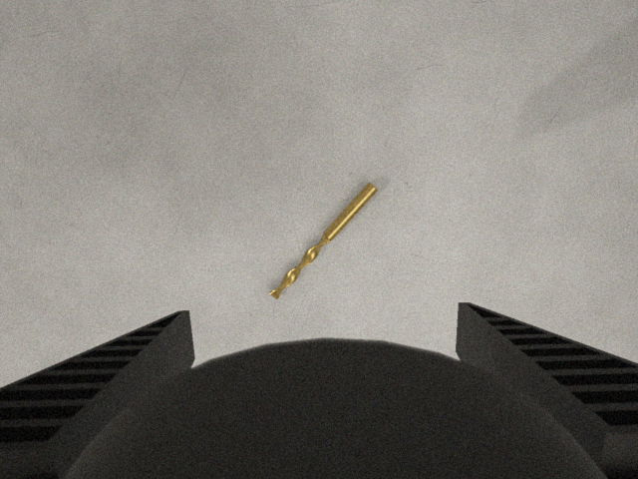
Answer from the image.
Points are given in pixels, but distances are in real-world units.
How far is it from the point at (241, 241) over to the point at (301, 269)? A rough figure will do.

4 cm

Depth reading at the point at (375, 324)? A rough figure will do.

26 cm

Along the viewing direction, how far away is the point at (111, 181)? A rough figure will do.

24 cm

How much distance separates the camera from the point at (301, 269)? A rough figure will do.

25 cm

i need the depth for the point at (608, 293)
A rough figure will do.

25 cm

